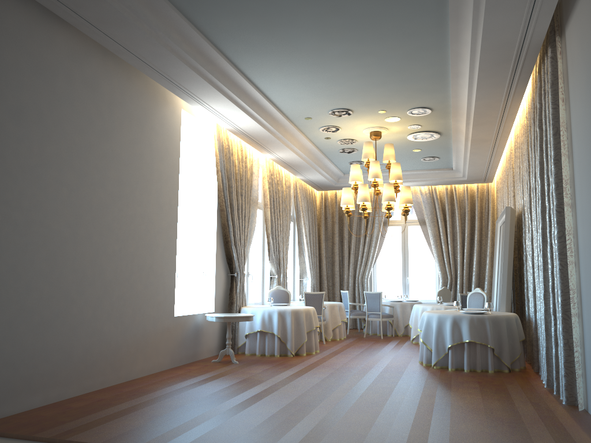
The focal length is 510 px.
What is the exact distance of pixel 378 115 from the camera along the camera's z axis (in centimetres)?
929

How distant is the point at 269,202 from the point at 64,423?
24.0ft

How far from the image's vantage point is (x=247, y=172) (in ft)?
34.1

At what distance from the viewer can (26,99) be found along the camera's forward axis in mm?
5213

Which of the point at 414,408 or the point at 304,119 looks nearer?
the point at 414,408

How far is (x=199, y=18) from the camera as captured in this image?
5.93 metres

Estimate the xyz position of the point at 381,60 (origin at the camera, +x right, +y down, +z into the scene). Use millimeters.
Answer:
(1181, -2200, 7006)

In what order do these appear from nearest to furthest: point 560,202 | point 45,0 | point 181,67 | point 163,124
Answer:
point 45,0 < point 560,202 < point 181,67 < point 163,124

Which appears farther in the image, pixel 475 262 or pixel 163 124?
pixel 475 262

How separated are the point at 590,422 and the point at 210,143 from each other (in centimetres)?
725

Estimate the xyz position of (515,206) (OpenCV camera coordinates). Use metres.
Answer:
(4.30, -0.30, 10.02)

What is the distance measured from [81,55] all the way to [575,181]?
5741 millimetres

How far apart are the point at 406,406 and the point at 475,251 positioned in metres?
9.36

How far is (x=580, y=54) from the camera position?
5.11 meters

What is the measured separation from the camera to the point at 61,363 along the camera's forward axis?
219 inches

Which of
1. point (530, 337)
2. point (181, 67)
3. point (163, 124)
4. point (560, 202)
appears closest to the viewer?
point (560, 202)

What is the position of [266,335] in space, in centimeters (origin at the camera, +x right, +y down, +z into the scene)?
(-52, 204, 911)

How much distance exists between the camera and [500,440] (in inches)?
167

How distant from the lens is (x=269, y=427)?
457cm

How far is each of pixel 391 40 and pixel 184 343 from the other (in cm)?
541

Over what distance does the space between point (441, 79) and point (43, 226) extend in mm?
5746

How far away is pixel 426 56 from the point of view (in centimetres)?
687

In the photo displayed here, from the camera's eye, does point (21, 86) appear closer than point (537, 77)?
Yes
